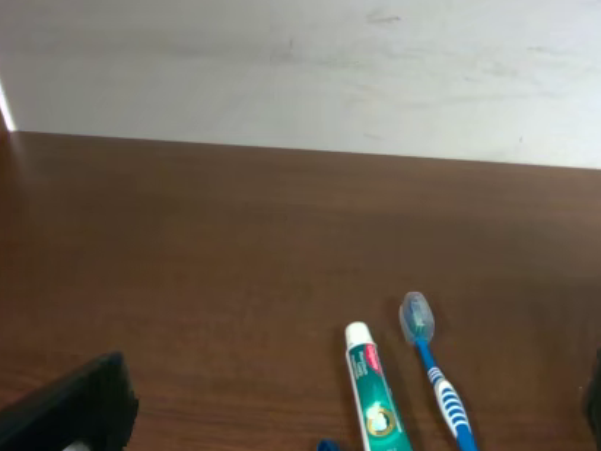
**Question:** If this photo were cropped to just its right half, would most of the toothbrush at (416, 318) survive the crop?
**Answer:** yes

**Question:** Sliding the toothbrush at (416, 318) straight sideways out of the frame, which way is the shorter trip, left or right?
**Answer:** right

